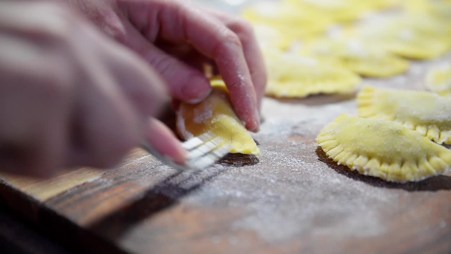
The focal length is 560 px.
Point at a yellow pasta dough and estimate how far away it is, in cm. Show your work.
Location: (359, 56)
Edges: (307, 46), (407, 68)
Apparent size = √((407 - 307)² + (68 - 46)²) = 102 px
Physical size ≈ 9.6 cm
Distance from the camera = focal length × physical size / apparent size = 560 × 9.6 / 102 = 52.7 cm
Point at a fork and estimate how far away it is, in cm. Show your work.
Location: (196, 151)
Edges: (143, 149), (230, 149)
Apparent size = 230 - 143 = 87 px
Physical size ≈ 5.2 cm
Distance from the camera = focal length × physical size / apparent size = 560 × 5.2 / 87 = 33.5 cm
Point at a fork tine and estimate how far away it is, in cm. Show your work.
Location: (209, 157)
Edges: (190, 167), (229, 147)
Apparent size = √((229 - 190)² + (167 - 147)²) = 44 px
Physical size ≈ 2.6 cm
Distance from the camera = focal length × physical size / apparent size = 560 × 2.6 / 44 = 33.1 cm
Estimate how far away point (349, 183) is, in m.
0.33
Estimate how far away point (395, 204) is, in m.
0.31
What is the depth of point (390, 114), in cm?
40.4
